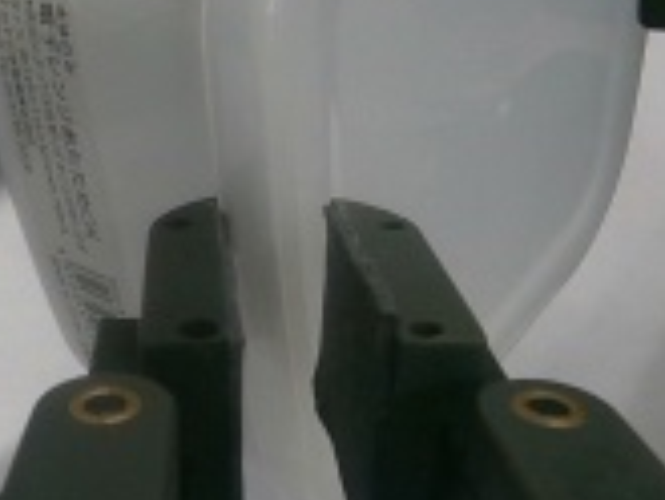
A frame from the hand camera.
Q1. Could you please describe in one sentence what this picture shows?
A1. The picture shows a close-up view of two dark gripper fingers in front of a translucent whitish plastic object with dark printed text on its left side, against a pale background.

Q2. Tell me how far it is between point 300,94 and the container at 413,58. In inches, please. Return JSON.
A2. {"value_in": 1.8}

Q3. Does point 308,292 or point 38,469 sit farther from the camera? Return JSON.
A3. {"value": "point 308,292"}

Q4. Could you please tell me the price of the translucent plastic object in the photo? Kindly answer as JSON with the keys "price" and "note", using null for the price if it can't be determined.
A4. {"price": null, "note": "I'm sorry, but the price of the translucent plastic object can't be determined from this photo."}

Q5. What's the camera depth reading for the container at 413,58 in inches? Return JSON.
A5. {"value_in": 6.1}

